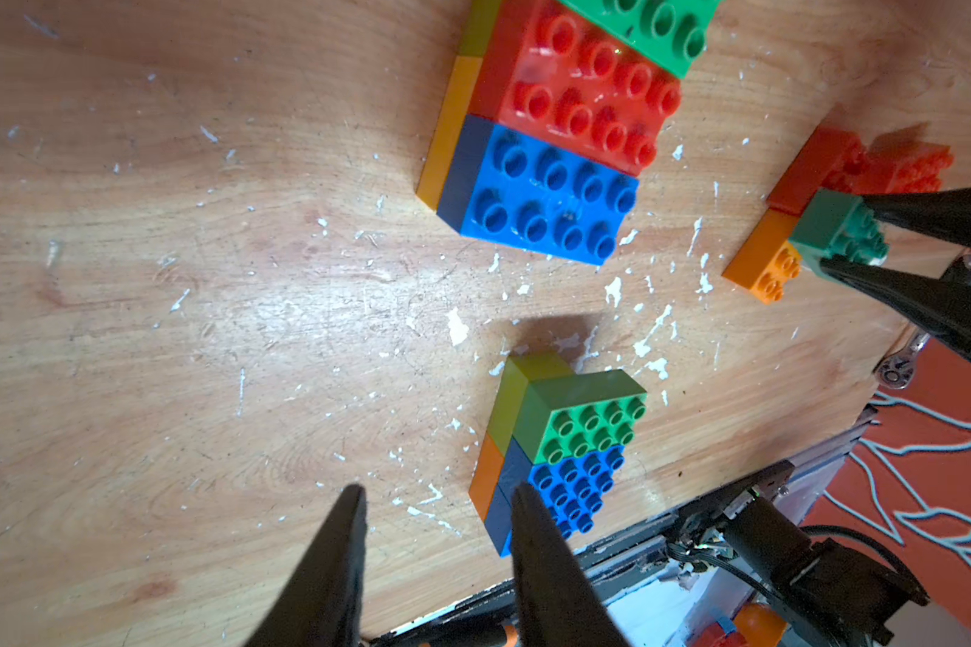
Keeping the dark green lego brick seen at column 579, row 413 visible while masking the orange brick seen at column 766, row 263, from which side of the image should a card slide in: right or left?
right
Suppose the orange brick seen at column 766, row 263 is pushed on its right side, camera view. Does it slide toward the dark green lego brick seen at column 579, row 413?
yes
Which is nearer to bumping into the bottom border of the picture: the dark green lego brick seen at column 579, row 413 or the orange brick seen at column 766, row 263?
the dark green lego brick
